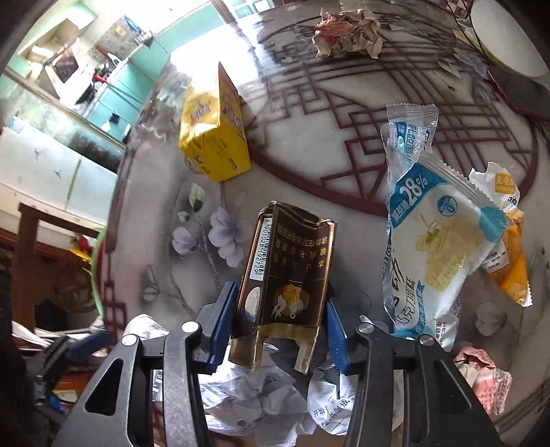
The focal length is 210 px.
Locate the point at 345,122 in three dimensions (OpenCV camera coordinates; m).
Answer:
(0.061, -0.095, 0.159)

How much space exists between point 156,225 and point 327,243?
7.50 inches

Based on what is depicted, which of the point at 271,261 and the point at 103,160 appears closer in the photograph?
the point at 271,261

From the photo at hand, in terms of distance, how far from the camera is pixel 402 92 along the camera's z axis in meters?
0.146

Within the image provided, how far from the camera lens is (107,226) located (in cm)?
26.4

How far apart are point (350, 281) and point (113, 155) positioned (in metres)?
2.046

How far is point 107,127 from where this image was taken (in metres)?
1.301

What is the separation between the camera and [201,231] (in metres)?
0.183

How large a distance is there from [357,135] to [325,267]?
0.383 feet

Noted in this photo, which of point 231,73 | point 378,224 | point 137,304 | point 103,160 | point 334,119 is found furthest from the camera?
point 103,160

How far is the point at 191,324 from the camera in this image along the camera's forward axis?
0.254ft

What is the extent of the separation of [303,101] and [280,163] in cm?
7.8

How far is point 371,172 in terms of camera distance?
0.465ft

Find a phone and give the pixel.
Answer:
[526, 93]

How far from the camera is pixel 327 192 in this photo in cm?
15.0

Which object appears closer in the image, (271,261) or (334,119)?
(271,261)

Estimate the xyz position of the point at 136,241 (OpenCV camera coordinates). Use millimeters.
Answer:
(-170, 11, 219)

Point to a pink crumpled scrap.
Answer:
(482, 378)

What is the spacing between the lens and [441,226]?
0.299ft

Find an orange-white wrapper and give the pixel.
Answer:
[509,247]

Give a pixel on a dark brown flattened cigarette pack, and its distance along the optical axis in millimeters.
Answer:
(285, 275), 102 millimeters
